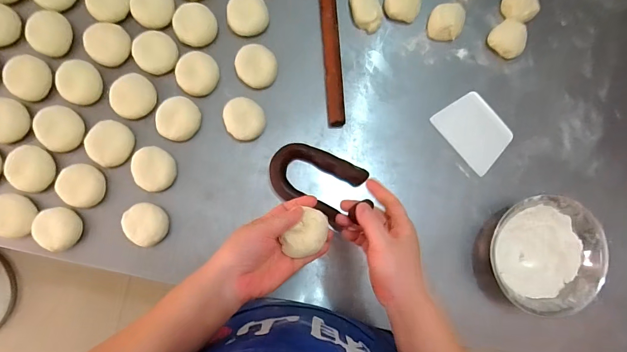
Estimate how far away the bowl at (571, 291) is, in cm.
57.3
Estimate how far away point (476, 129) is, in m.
0.608
